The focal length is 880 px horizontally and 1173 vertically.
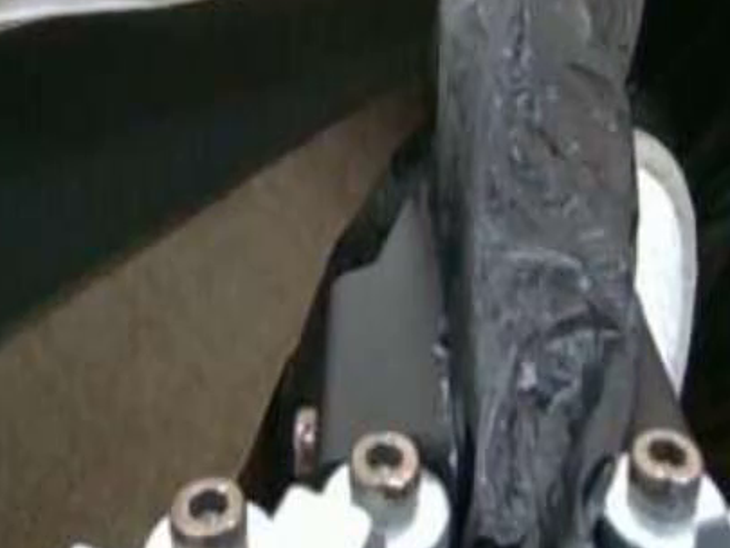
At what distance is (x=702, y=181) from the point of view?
220mm

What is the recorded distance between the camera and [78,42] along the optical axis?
305 mm

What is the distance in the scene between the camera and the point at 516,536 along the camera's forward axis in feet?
0.294

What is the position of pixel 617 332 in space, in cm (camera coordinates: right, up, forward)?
(2.9, -0.5, 10.0)

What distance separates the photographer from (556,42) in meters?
0.118

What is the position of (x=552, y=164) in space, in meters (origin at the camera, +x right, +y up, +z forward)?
(0.023, 0.010, 0.109)

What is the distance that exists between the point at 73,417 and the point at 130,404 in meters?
0.041

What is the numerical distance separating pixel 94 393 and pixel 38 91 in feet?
1.114

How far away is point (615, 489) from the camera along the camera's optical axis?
0.298 ft

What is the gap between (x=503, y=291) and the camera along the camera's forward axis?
101 millimetres

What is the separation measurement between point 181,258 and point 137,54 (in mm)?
405

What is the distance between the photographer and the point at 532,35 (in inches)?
4.64

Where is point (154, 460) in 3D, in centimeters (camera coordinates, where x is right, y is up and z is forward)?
(-14.4, -9.5, 60.0)

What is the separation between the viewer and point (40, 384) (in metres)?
0.602

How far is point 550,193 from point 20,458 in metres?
0.527

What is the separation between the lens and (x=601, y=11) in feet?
0.409
